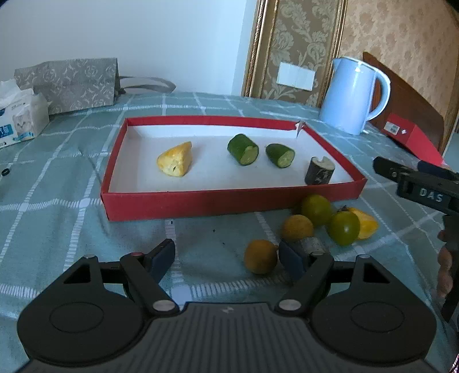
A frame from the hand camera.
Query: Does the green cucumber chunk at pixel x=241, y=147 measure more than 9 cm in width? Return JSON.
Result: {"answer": false}
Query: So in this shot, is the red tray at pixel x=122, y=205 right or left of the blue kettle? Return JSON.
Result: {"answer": "left"}
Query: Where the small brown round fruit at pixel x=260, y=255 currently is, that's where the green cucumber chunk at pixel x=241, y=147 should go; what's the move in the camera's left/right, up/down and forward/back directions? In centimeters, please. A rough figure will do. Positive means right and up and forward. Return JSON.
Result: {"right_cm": 1, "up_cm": -10, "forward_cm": -12}
